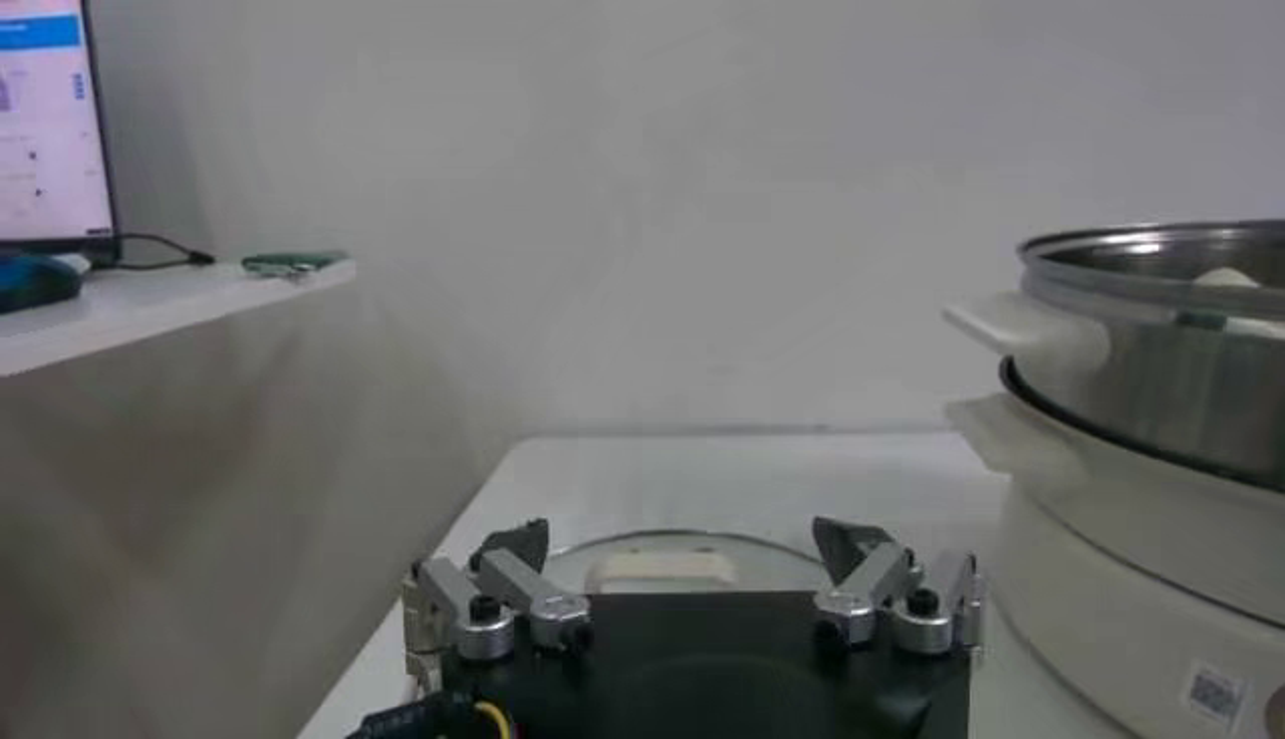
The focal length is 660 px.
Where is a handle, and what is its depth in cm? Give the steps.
Position in the image: (1014, 324)
Edges: (955, 305), (1105, 360)
Apparent size = √((1105 − 955)² + (360 − 305)²) = 160 px
Real size ≈ 7.9 cm
Distance from the camera = focal length × real size / apparent size = 660 × 7.9 / 160 = 32.6 cm
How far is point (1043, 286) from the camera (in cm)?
32.8
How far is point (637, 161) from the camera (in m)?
0.639
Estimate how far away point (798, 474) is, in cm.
59.9
